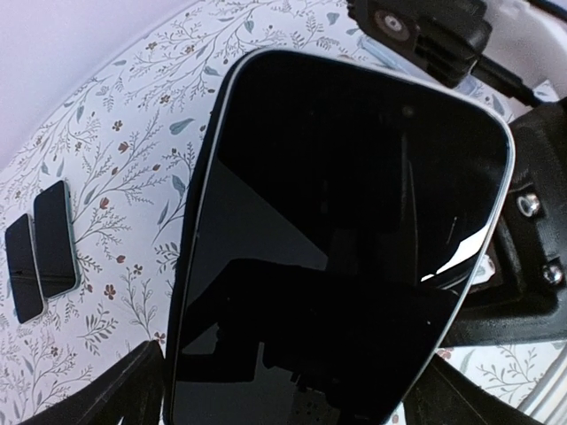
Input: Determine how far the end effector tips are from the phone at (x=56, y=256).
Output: Right now, the phone at (x=56, y=256) is 34.5 centimetres from the gripper tips.
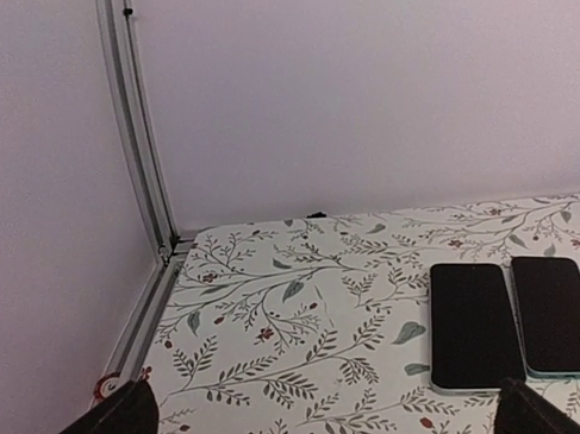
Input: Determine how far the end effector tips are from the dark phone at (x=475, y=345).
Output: Right now, the dark phone at (x=475, y=345) is 22.5 centimetres from the gripper tips.
